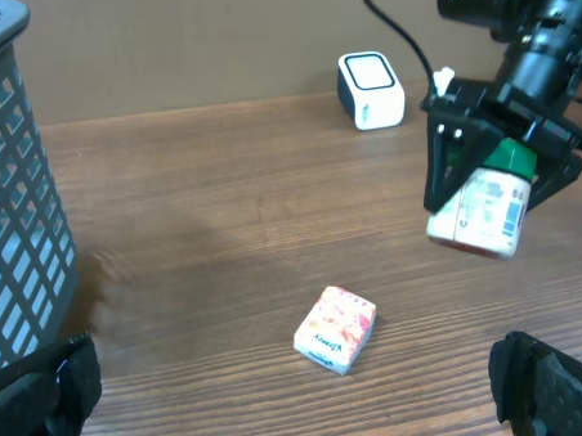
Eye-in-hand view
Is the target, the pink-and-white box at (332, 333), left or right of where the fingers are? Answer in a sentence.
From the hand's current position, the pink-and-white box is to the right.

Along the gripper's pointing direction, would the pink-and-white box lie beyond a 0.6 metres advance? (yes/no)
no

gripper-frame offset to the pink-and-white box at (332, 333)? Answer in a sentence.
The fingertips will meet the pink-and-white box at (332, 333) after a gripper-frame move of 0.029 metres to the right, 0.211 metres down and 0.231 metres forward.

